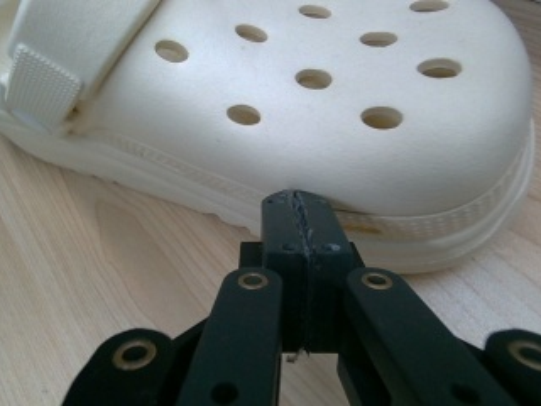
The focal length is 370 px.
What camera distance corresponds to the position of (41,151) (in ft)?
0.610

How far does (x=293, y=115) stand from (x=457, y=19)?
6.3cm

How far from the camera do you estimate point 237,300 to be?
0.066 m

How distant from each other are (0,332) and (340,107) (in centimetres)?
18.1

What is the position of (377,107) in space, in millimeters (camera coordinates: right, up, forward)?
(28, 25, 96)

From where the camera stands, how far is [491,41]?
0.337 feet

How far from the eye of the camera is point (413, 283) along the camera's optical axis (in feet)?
0.389

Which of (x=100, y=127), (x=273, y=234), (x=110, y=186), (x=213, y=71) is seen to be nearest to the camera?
(x=273, y=234)

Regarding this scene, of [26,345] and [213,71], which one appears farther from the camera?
[26,345]

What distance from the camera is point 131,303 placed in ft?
0.515

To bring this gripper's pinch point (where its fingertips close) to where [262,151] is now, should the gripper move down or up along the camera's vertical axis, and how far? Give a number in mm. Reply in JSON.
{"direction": "up", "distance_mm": 21}

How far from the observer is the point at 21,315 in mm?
168

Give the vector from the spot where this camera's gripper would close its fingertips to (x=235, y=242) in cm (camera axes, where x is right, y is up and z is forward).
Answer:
(-2.1, -1.0, 4.4)

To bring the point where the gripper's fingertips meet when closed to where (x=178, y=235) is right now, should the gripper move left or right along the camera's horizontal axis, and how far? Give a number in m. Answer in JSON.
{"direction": "left", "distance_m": 0.048}

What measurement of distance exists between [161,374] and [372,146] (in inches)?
2.72

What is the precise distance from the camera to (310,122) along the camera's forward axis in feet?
0.320

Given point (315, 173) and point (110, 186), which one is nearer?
point (315, 173)

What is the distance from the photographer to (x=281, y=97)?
0.340 feet

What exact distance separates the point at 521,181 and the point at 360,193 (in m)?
0.071

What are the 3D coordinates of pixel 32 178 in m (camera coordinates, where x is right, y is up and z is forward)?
(-0.133, 0.014, 0.202)

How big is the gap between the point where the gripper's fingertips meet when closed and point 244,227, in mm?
50

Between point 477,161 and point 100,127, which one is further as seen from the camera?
point 100,127

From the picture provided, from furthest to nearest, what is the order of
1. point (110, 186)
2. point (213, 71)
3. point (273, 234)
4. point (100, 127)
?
point (110, 186) → point (100, 127) → point (213, 71) → point (273, 234)

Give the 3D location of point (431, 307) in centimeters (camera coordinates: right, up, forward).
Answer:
(5.6, -3.6, 12.9)

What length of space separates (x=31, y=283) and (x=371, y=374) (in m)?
0.171

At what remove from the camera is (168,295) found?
0.154 m

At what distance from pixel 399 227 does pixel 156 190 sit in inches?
4.40
